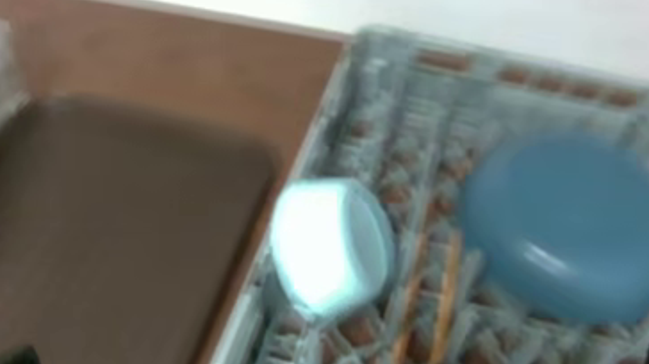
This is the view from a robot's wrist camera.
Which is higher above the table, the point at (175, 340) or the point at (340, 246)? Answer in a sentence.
It's the point at (340, 246).
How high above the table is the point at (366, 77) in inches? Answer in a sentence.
Its height is 1.8 inches.
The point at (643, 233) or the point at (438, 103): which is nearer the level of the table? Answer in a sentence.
It's the point at (438, 103).
